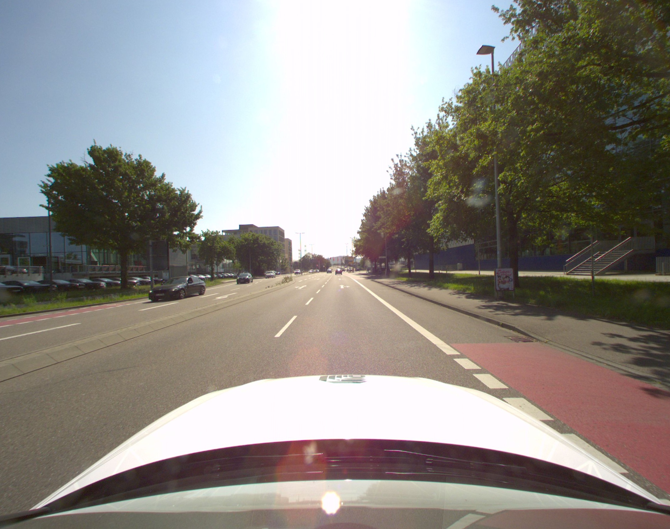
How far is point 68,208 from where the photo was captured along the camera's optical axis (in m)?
22.5

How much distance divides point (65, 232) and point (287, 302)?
26833 millimetres

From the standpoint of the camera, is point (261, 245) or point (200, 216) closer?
point (200, 216)

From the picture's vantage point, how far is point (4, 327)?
32.6 feet

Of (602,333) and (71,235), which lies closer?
(602,333)

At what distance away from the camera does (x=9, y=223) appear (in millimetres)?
46071

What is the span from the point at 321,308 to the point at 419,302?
472cm

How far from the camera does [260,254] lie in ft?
223

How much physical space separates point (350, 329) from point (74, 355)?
5.51m

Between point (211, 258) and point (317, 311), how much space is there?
44.5m

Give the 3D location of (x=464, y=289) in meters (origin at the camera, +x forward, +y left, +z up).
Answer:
(15.44, -7.14, -1.39)

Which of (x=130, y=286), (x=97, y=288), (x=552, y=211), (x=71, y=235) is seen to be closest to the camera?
(x=552, y=211)

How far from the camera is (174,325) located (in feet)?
26.6

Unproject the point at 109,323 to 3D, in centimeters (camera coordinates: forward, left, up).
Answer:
(924, 732, -190)

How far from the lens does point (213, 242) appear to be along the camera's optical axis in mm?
49335

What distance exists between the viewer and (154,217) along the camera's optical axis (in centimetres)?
2701

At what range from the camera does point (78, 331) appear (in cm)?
807

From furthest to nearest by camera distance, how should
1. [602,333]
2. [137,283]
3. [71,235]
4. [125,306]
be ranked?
1. [137,283]
2. [71,235]
3. [125,306]
4. [602,333]

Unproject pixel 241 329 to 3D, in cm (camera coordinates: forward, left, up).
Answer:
(732, 241, -167)

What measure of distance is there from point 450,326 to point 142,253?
3602 centimetres

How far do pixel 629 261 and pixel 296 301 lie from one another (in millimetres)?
28592

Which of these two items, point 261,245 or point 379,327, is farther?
point 261,245

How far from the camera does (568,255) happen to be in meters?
30.0
